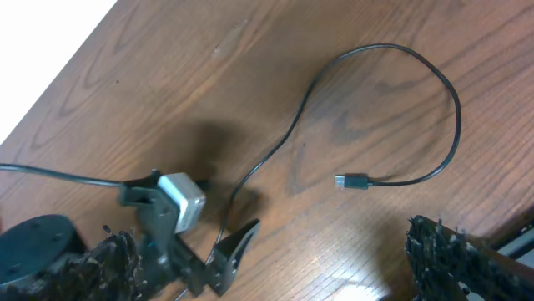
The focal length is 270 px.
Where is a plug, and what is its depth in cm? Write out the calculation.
Location: (350, 181)
Edge pixels: (334, 179), (373, 182)
Span in the image = sqrt((373 - 334)^2 + (182 - 179)^2) = 39 px
True span: about 4.6 cm
Distance from the camera = focal length * true span / span in the image = 270 * 4.6 / 39 = 31.8 cm
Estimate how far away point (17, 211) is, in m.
0.601
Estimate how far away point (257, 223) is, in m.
0.315
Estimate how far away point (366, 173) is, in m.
0.329
